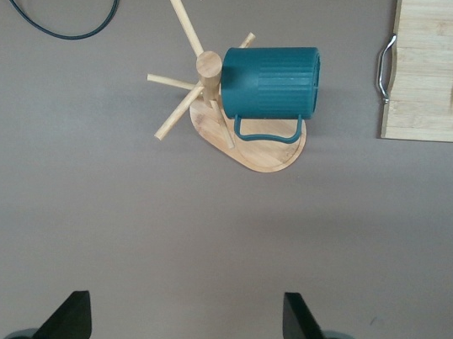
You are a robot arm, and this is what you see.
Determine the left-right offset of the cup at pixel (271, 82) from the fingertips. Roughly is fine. 76 millimetres right
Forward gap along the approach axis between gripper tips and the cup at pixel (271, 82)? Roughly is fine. 187 millimetres
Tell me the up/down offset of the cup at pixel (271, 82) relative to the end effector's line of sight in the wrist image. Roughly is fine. 156 millimetres up
